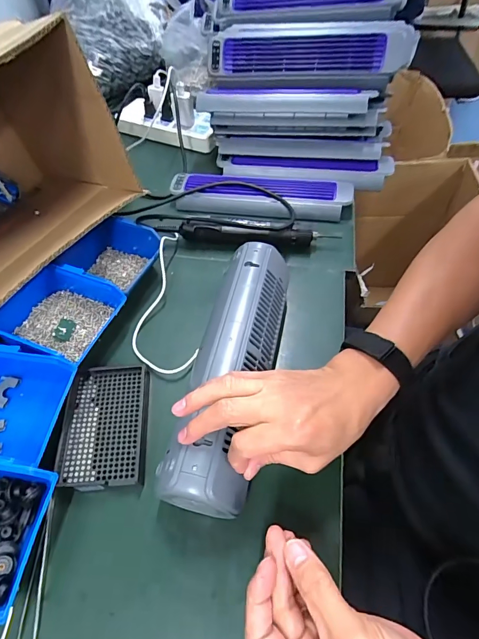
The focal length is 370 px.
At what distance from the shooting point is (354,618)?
225 millimetres

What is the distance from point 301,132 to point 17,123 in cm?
48.6

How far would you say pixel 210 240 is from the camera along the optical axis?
0.585m

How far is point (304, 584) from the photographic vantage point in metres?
0.244

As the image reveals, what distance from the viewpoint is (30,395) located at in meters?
0.428

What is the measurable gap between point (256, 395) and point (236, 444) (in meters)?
0.042

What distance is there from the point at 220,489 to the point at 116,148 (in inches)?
18.15

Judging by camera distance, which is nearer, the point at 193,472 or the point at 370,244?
the point at 193,472

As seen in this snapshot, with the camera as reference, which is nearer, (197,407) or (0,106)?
(197,407)

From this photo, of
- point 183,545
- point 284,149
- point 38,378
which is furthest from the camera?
point 284,149

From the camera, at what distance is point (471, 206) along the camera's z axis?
0.403m

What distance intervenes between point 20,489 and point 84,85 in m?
0.472

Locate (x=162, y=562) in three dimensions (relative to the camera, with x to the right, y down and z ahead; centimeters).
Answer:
(-7.5, 23.5, 33.6)

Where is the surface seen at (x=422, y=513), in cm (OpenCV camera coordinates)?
(20.3, 22.1, 41.9)

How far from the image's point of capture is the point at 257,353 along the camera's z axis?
15.30 inches

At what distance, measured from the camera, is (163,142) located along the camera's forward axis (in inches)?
31.21

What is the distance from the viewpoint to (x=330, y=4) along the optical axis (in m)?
0.666

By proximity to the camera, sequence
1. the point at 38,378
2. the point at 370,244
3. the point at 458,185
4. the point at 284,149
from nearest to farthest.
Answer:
the point at 38,378 → the point at 284,149 → the point at 458,185 → the point at 370,244

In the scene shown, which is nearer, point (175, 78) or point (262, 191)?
point (262, 191)

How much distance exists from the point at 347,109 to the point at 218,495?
2.036 ft

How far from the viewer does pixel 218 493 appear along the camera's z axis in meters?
0.300

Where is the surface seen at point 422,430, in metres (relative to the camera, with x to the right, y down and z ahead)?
(0.215, 0.135, 0.447)

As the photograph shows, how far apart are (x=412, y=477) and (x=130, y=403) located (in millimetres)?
343
